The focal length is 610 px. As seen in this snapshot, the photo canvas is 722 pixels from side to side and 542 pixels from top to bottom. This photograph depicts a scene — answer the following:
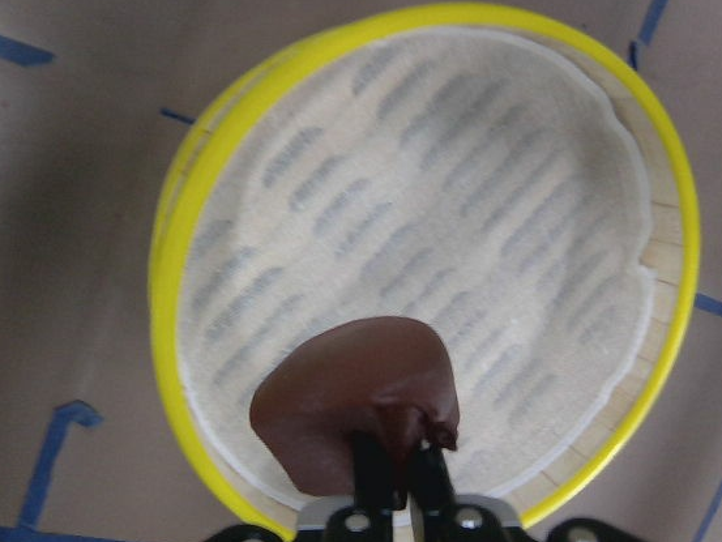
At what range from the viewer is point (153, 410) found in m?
0.325

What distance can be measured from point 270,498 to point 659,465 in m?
0.338

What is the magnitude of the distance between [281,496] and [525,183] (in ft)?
0.544

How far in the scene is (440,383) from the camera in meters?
0.162

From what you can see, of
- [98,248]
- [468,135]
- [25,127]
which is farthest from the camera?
[98,248]

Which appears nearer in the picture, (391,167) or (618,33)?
(391,167)

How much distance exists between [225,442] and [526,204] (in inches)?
6.32

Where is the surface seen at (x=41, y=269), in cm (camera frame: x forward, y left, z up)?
(29.2, 15.6, 0.1)

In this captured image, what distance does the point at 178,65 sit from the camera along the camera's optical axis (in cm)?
28.9

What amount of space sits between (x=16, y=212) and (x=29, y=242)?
0.015 metres

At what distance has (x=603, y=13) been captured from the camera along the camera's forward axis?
1.159 feet

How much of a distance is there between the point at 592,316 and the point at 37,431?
282 millimetres

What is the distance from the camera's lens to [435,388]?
0.521ft

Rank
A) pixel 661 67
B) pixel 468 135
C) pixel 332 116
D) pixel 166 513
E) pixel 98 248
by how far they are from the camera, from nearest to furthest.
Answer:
1. pixel 332 116
2. pixel 468 135
3. pixel 98 248
4. pixel 166 513
5. pixel 661 67

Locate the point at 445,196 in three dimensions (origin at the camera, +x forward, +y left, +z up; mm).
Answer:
(254, -36, 31)

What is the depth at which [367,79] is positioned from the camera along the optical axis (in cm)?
22.8

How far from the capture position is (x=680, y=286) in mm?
267

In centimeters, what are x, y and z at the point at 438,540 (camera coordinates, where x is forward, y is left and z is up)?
(11.8, -1.5, -5.2)

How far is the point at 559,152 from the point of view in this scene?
10.36 inches

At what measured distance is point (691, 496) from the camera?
47.3 cm

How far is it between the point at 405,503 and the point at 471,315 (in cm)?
13.6

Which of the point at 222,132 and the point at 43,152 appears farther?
the point at 43,152

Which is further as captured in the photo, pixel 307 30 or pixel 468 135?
pixel 307 30
